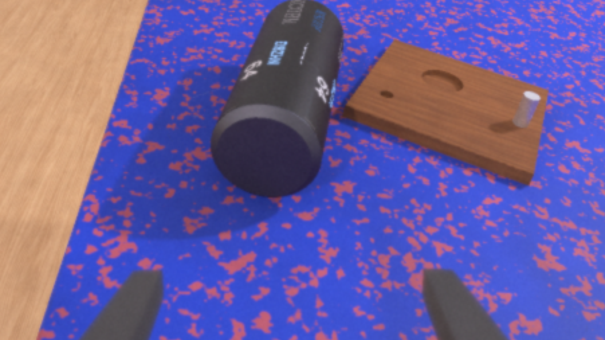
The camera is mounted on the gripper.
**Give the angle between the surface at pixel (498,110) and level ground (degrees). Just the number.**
0

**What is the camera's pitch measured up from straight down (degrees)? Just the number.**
52

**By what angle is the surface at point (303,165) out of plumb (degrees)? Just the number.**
0

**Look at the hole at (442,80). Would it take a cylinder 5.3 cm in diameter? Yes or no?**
No.

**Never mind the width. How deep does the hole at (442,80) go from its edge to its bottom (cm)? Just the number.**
0.4

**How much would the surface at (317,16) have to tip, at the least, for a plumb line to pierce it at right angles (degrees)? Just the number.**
16

